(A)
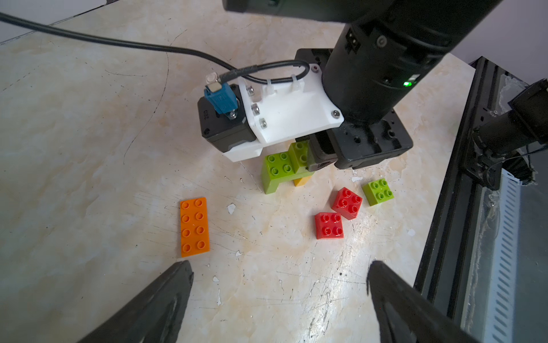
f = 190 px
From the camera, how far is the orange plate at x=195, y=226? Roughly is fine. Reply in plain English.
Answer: 239 mm or so.
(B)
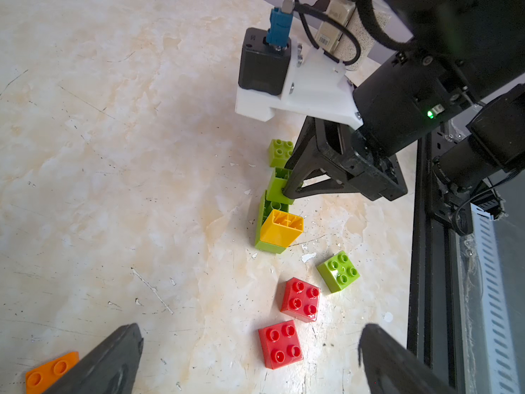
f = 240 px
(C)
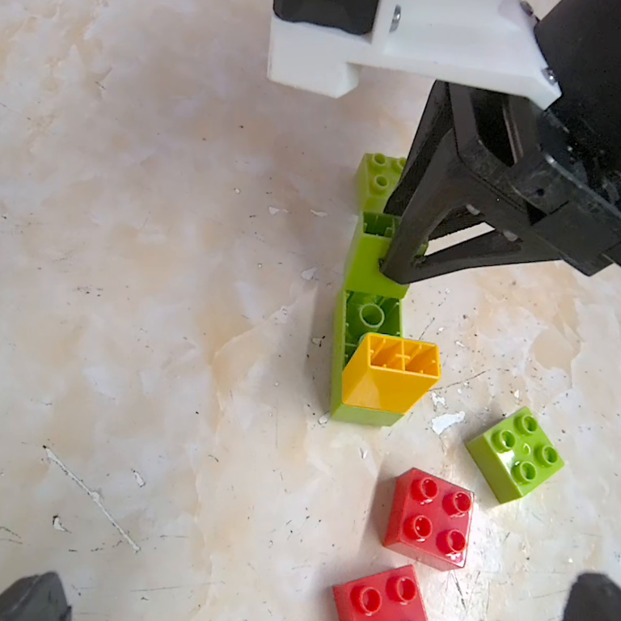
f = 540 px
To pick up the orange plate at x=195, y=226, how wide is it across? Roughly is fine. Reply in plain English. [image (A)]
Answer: Probably around 33 mm.
